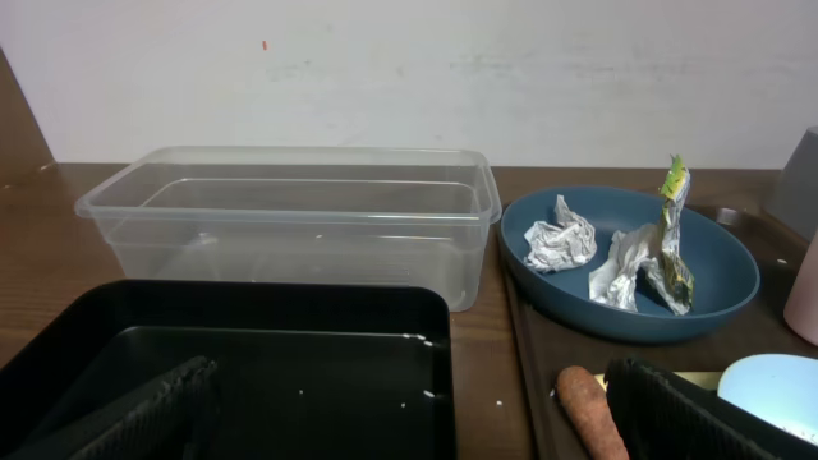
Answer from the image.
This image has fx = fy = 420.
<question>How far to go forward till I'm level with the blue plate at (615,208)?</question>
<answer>330 millimetres</answer>
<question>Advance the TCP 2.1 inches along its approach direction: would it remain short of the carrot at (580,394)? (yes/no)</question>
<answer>yes</answer>
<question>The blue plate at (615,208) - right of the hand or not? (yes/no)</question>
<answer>yes</answer>
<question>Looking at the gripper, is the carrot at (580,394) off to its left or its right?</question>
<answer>right</answer>
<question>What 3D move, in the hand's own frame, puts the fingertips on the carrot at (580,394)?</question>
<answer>103 millimetres right, 126 millimetres down, 110 millimetres forward</answer>
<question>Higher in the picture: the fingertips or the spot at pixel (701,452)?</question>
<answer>the fingertips</answer>
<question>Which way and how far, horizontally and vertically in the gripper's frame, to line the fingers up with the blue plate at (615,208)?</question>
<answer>213 millimetres right, 98 millimetres down</answer>
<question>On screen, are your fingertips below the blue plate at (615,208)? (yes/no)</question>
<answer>yes</answer>
